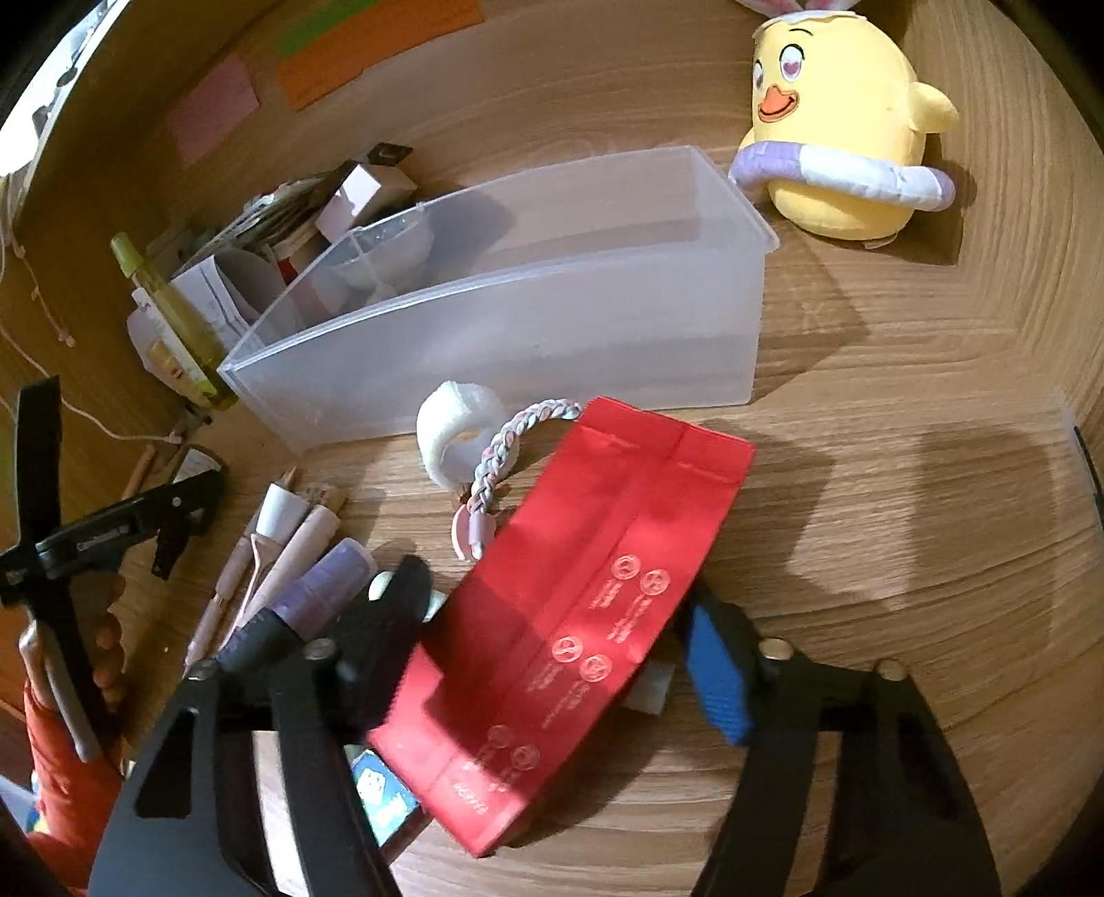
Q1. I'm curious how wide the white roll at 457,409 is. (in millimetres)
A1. 29 millimetres

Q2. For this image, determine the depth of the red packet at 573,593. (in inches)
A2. 3.9 inches

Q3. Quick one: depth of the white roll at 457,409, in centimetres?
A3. 15.1 centimetres

